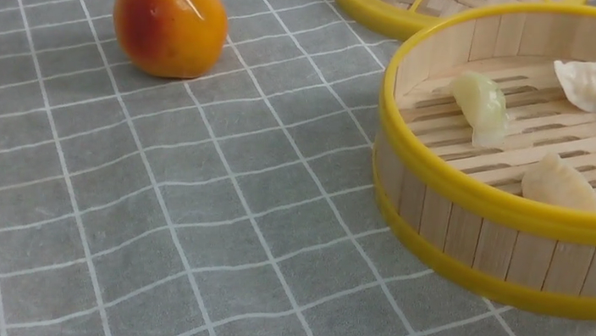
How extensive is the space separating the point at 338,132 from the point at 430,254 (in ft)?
0.44

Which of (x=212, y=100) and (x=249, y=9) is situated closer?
(x=212, y=100)

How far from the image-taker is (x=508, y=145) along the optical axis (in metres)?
0.46

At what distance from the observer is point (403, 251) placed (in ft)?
1.40

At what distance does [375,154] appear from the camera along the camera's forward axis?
461 millimetres

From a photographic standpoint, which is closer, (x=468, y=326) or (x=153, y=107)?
(x=468, y=326)

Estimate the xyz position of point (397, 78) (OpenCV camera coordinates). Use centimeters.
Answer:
(6.0, -5.4, 47.0)

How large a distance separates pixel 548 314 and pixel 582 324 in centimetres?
1.7

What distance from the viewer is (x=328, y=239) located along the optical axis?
0.43 meters

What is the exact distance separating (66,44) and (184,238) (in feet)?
0.81

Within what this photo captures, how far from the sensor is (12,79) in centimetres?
56.5

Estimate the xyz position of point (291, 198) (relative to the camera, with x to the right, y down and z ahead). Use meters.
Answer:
(-0.004, 0.019, 0.463)

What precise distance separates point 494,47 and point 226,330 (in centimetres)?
27.7

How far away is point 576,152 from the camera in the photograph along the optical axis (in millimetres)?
450

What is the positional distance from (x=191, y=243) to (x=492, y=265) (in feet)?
0.54

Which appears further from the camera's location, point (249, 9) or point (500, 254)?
point (249, 9)

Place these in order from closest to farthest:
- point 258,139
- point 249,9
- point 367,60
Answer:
1. point 258,139
2. point 367,60
3. point 249,9

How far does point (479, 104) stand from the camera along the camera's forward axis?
0.46 m

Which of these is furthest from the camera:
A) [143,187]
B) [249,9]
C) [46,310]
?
[249,9]

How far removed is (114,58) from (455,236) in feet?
1.04

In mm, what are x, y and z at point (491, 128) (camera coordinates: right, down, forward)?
(115, -23, 456)

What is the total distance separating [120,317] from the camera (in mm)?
388

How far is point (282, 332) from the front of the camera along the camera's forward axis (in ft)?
1.25
